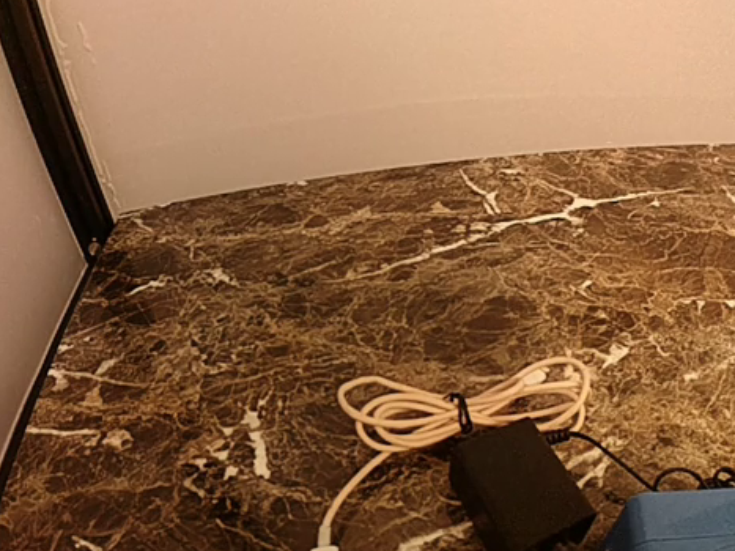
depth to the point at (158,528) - 19.3 cm
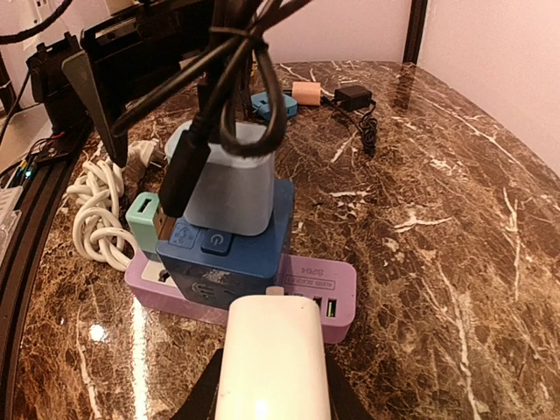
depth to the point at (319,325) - 7.6 cm
